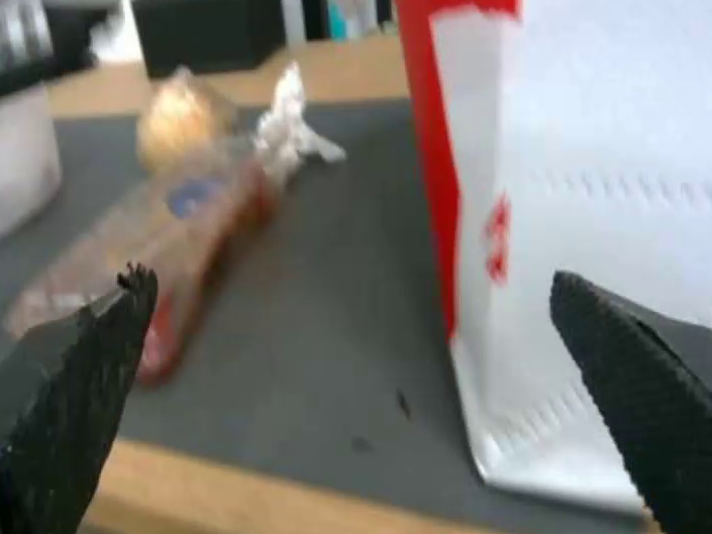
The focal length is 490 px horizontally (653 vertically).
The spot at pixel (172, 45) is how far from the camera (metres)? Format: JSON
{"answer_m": 0.753}

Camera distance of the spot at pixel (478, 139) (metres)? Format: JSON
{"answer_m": 0.167}

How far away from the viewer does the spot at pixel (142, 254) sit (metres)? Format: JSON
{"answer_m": 0.283}

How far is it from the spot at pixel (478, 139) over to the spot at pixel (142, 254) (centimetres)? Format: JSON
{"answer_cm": 20.5}

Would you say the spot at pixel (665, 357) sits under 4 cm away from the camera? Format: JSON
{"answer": false}

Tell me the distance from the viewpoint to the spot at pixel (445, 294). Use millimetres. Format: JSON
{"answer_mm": 220}

